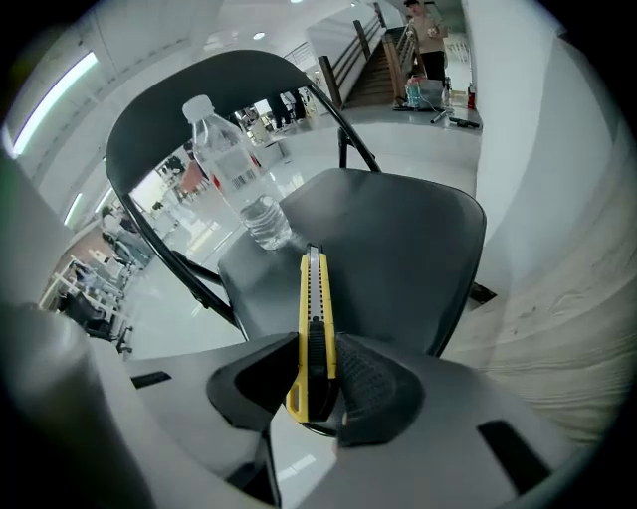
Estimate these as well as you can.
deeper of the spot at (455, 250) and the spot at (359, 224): The spot at (359, 224).
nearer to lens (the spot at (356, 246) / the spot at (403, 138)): The spot at (356, 246).
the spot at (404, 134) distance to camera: 0.977 meters.
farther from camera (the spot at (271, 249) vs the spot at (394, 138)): The spot at (394, 138).
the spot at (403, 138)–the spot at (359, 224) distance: 1.428 meters.
